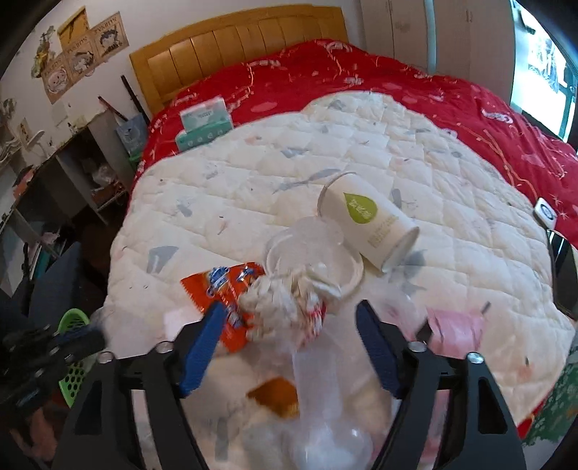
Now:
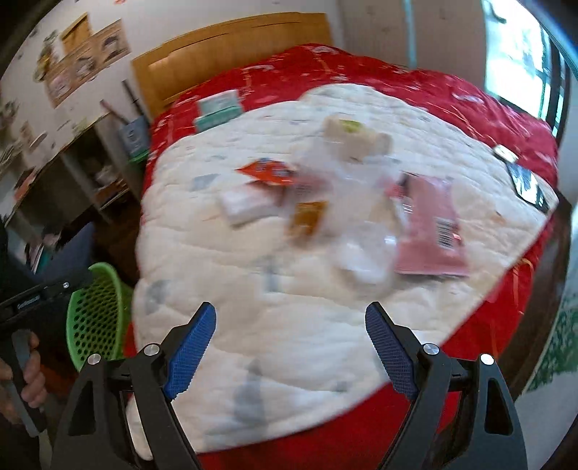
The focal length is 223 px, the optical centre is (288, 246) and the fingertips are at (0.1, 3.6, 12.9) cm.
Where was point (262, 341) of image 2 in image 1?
out of view
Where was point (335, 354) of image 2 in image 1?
out of view
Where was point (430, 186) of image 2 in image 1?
[454, 350]
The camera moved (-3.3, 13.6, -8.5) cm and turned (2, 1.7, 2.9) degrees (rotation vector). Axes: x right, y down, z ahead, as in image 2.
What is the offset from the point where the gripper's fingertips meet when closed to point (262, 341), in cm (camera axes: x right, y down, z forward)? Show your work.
In image 1: out of view, so can't triangulate
Depth ≈ 15.5 cm
Right of the camera ≈ -1.9 cm
Down from the camera ≈ 7.1 cm
Offset = (right, down, depth) - fingertips = (-1.9, 7.1, 15.5) - (0.1, 3.6, 12.9) = (-2.0, 3.5, 2.6) cm
Between the fingers? no
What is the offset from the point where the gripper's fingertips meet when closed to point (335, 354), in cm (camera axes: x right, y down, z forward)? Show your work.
In image 1: out of view, so can't triangulate
Depth ≈ 13.9 cm
Right of the camera ≈ 3.2 cm
Down from the camera ≈ 7.5 cm
Offset = (right, down, depth) - fingertips = (3.2, 7.5, 13.9) - (0.1, 3.6, 12.9) = (3.1, 3.9, 1.0) cm
Between the fingers? no
